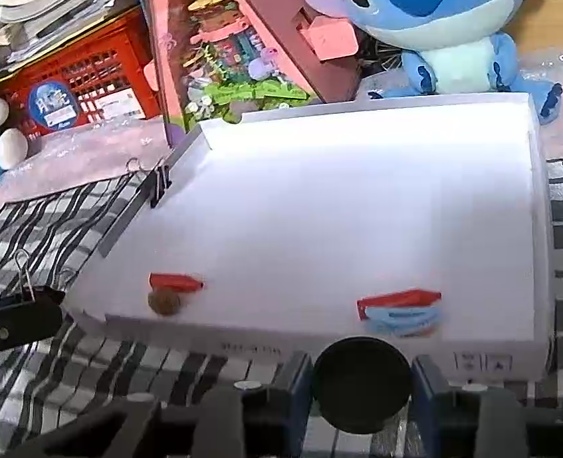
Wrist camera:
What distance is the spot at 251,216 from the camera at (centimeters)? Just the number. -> 36.8
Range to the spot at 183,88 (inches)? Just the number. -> 18.3
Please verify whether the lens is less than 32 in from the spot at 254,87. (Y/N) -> Y
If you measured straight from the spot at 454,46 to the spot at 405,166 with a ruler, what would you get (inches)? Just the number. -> 4.1
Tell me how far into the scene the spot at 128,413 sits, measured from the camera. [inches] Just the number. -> 3.2
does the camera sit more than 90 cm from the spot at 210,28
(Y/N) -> N
